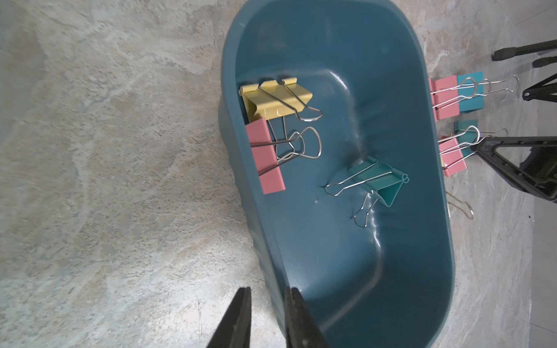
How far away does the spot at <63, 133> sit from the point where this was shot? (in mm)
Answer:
104 millimetres
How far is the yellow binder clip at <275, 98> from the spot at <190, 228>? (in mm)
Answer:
110 millimetres
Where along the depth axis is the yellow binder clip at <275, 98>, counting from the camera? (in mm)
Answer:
156 millimetres
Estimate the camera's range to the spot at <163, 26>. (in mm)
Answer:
128 millimetres
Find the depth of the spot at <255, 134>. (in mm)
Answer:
153 millimetres
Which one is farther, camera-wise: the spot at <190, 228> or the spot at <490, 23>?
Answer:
the spot at <490, 23>
